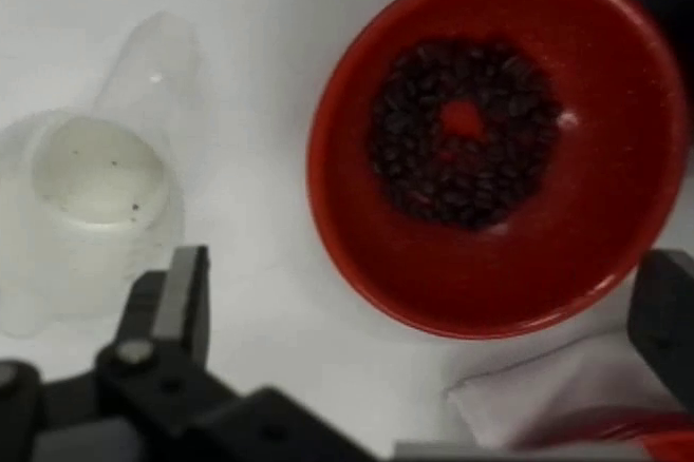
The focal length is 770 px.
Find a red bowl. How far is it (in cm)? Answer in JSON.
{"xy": [494, 283], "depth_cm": 36.1}
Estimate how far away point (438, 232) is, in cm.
37.9
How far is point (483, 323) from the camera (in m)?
0.338
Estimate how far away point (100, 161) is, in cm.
37.1
